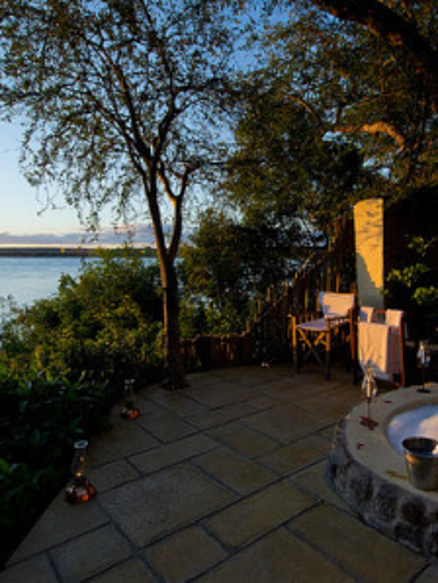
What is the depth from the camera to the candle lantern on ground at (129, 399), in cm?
355.5
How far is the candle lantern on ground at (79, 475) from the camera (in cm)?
231.1
